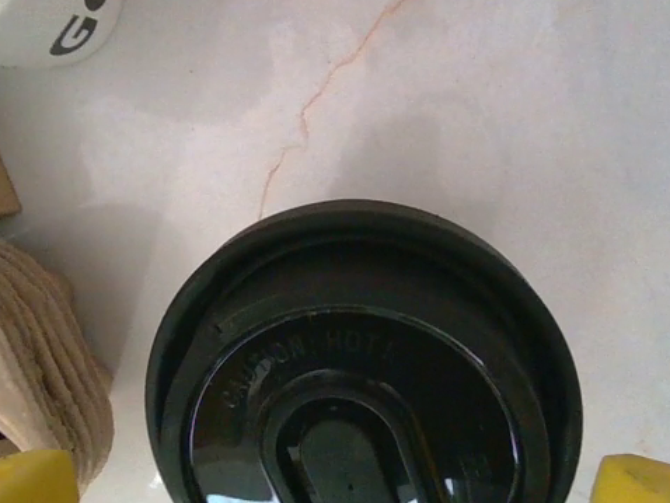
the spot at pixel (580, 500) depth estimate: 0.223 metres
the black lid located at (365, 409) ↔ the spot at pixel (303, 457) distance: 0.015 metres
the black lid located at (365, 409) camera depth: 0.094 metres
